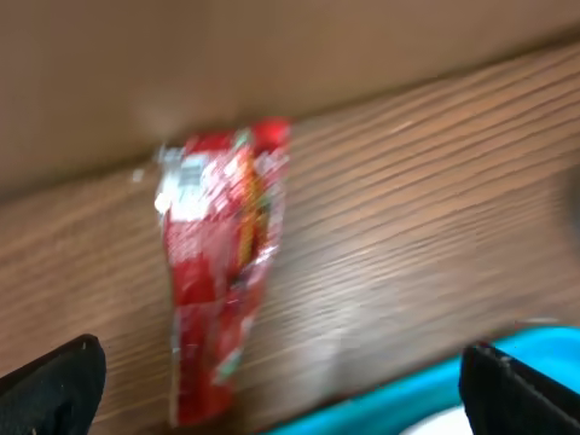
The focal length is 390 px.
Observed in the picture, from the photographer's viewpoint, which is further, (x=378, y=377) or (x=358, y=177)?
(x=358, y=177)

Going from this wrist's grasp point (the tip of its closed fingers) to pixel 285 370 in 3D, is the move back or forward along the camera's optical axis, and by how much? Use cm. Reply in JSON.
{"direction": "forward", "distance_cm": 9.4}

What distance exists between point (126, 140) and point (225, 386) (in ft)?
0.422

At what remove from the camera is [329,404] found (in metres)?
0.184

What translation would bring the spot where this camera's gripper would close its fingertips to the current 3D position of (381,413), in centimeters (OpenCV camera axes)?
(4.3, 5.4, 8.0)

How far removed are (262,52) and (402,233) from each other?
0.379 ft

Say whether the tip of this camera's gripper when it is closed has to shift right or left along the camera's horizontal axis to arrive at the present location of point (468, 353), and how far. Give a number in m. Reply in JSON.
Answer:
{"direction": "right", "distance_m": 0.045}

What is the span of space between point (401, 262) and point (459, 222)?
40 mm

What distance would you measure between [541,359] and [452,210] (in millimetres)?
82

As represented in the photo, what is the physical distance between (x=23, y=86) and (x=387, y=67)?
0.164 metres

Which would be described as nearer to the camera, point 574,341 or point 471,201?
point 574,341

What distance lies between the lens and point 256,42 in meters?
0.157

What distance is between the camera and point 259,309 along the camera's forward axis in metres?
0.198

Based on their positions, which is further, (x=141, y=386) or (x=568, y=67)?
(x=568, y=67)

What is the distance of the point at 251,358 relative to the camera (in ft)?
0.626

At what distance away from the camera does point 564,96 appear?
237 millimetres

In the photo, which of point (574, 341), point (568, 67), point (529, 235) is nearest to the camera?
point (574, 341)

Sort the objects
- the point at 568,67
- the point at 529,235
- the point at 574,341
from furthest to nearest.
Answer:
1. the point at 568,67
2. the point at 529,235
3. the point at 574,341

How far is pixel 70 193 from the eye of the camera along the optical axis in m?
0.212

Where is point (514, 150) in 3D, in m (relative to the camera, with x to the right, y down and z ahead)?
(0.130, -0.039, 0.228)

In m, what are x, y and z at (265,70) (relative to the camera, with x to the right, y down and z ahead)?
(-0.011, -0.066, 0.176)

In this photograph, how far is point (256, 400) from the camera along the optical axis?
0.606 ft

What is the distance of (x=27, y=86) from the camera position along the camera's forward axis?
5.46 inches

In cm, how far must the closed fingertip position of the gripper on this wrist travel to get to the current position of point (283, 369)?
10.2

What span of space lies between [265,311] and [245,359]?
25mm

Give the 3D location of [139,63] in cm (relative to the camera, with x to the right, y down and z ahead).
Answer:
(-5.7, -5.8, 14.6)

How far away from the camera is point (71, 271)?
201mm
